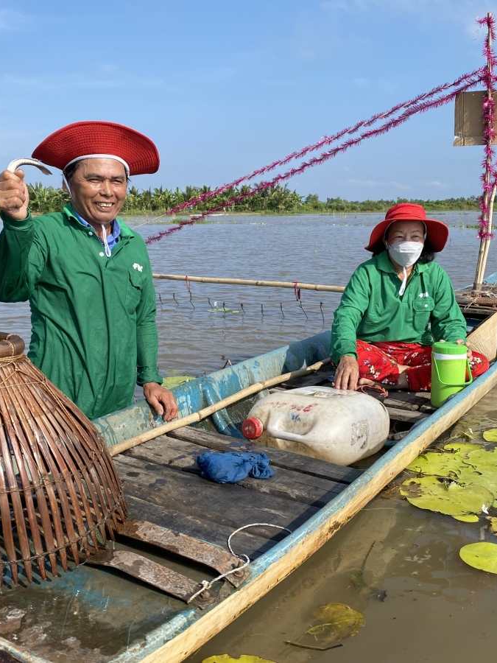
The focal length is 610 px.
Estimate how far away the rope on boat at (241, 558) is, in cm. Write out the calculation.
Endpoints: (186, 602), (285, 526)
Real size ≈ 41.7 cm
Size in the image = sqrt((285 - 186)^2 + (602 - 526)^2) = 125 px
Depth = focal length * real size / size in the image = 610 * 41.7 / 125 = 203.5 cm
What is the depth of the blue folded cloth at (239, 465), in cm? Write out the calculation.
Endpoints: (199, 467), (270, 467)
Real size ≈ 34.8 cm
Size in the image = 270 - 199 = 71 px
Depth = focal length * real size / size in the image = 610 * 34.8 / 71 = 299.0 cm
